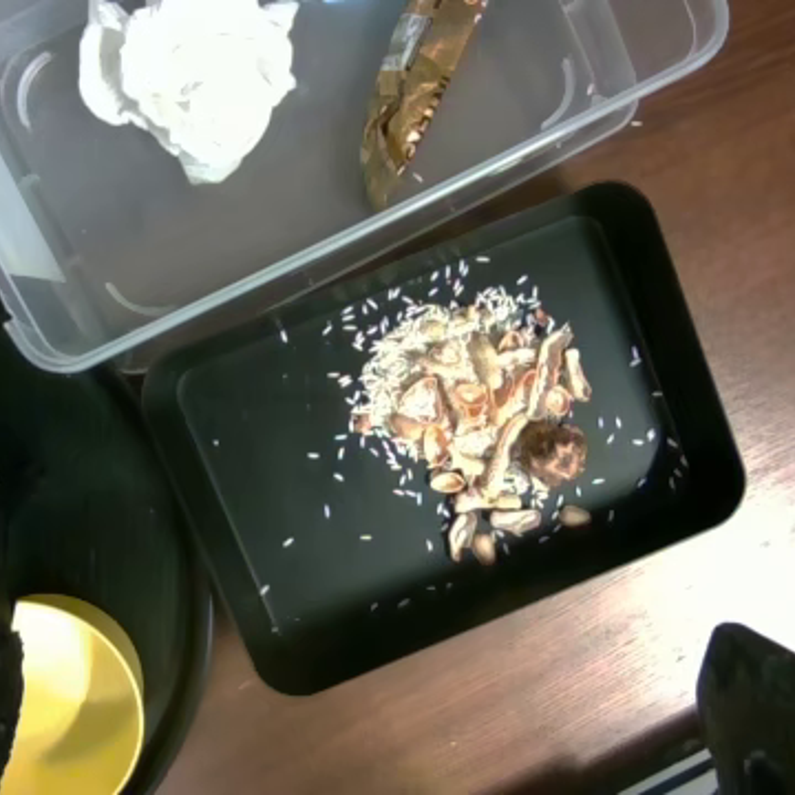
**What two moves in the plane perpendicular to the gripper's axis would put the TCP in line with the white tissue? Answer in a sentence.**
Jog 7.6 centimetres to the left and 7.6 centimetres up.

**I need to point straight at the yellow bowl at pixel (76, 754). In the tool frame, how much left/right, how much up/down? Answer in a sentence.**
The in-plane displacement from the gripper axis to the yellow bowl at pixel (76, 754) amounts to 15.2 centimetres to the left and 26.3 centimetres down.

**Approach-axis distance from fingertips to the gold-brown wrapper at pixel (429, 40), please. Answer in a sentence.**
It's 32.2 centimetres.

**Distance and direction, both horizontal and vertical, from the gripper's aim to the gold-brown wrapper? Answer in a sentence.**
It needs 3.4 centimetres to the right and 8.5 centimetres up.

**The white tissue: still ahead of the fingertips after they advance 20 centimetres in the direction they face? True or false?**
true

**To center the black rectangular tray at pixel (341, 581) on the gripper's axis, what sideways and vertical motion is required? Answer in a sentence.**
Aligning the claw with the black rectangular tray at pixel (341, 581) in gripper coordinates takes 1.0 centimetres to the left and 18.8 centimetres down.

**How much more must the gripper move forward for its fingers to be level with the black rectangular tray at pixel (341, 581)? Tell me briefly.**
Estimated 24.7 centimetres.

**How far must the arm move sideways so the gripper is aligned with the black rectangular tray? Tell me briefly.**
1.0 centimetres to the left.

